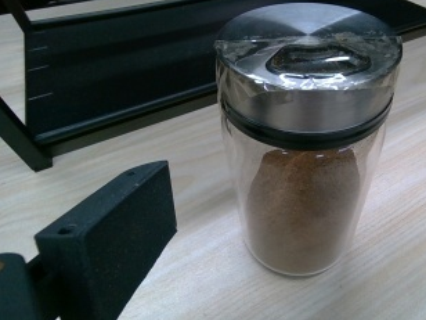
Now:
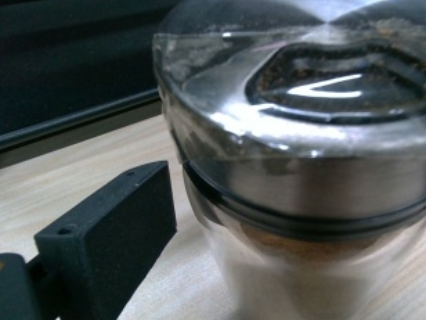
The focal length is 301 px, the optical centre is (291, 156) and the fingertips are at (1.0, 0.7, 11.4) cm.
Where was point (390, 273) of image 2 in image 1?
[370, 229]
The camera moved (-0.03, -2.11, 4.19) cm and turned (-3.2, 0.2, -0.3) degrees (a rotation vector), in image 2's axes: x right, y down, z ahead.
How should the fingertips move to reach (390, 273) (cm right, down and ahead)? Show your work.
Match in image 1: (370, 229)
Lens distortion: small
With the camera's turn undone = (370, 229) rotated by (3.2, -0.2, 0.3) degrees = (368, 212)
Parallax in y = 212 − 273 = -61 px
Pixels from centre = 212 − 156 = 56 px
Depth = (focal length × move down − pixels from centre × move ahead) / parallax = (301 × (-2.11) − 56 × 4.19) / (-61) = (-635.11 − 234.64) / (-61) = -869.75 / (-61) = 14.3 cm
Right of the camera = (x − centre x) × depth / focal length = (390 − 291) × 14.3 / 301 = 4.7 cm
Down from the camera = (y − centre y) × depth / focal length = (273 − 156) × 14.3 / 301 = 5.6 cm
Offset = (right, down, depth) − fingertips = (4.7, 5.6, 14.3) − (1.0, 0.7, 11.4) = (3.7, 4.9, 2.9) cm
Would the fingertips close on that exact spot? no
